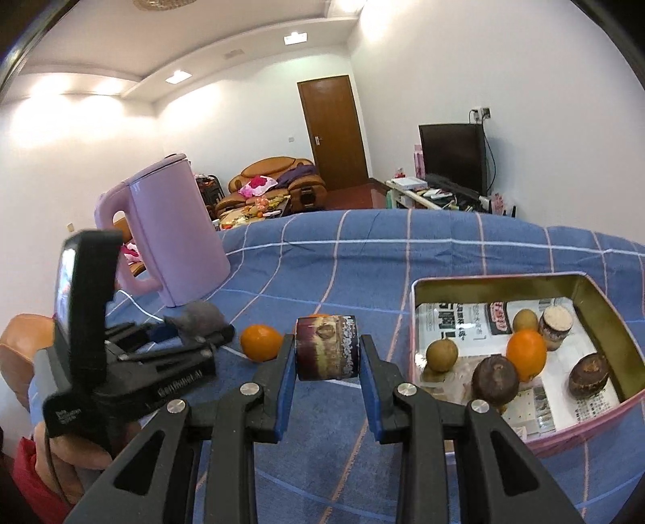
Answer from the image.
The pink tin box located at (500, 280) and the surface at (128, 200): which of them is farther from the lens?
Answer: The surface at (128, 200).
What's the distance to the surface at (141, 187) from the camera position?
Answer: 250 millimeters.
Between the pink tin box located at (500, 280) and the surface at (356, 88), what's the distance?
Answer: 4580 millimeters.
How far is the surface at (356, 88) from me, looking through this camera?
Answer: 3348 millimeters.
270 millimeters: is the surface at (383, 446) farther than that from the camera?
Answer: No.
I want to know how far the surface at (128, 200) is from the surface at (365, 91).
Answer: 4047 millimeters.
